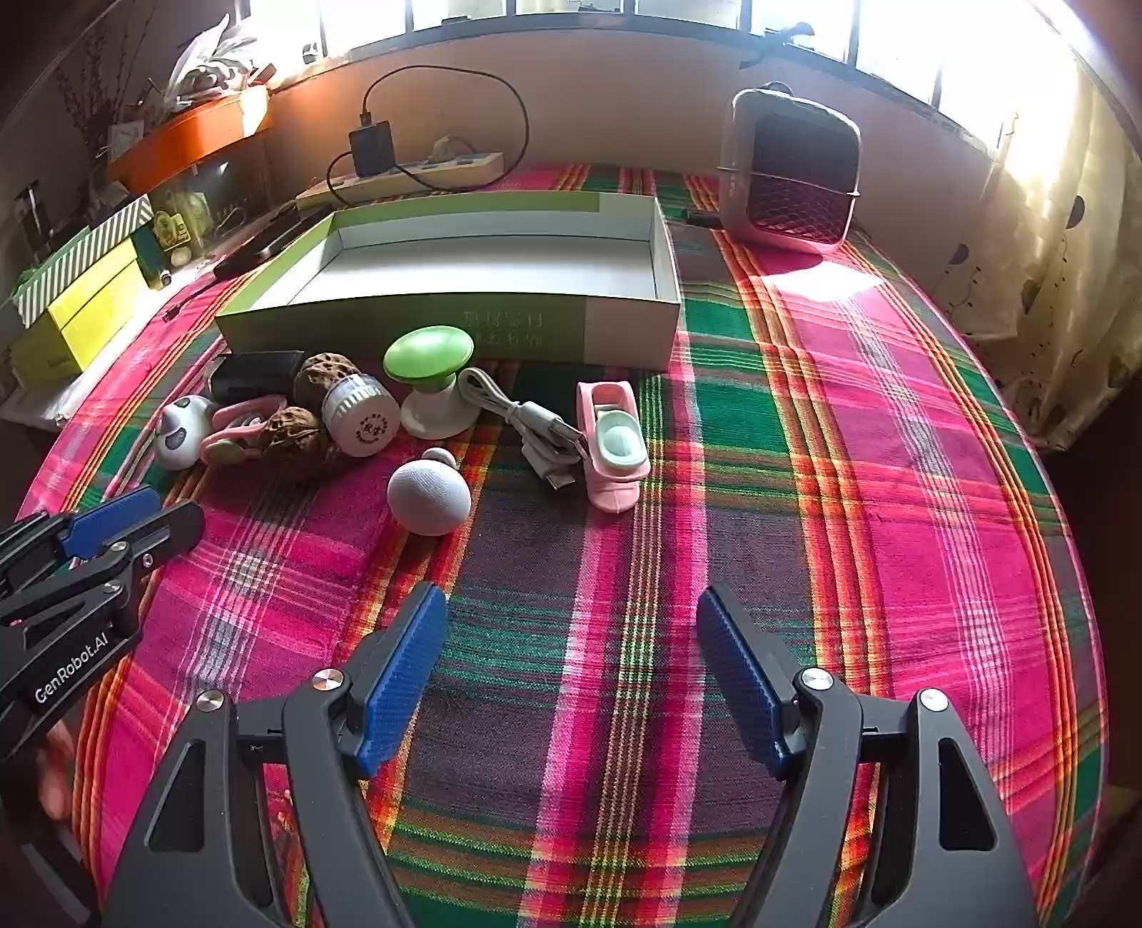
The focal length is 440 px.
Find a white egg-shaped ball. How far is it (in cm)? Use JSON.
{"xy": [430, 497], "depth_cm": 12.1}
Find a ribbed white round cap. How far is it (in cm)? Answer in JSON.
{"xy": [358, 410], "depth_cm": 13.9}
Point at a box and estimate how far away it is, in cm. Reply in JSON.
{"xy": [564, 275], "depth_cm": 23.7}
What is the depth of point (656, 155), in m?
0.431
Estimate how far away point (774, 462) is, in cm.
15.5
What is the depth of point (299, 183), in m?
0.469
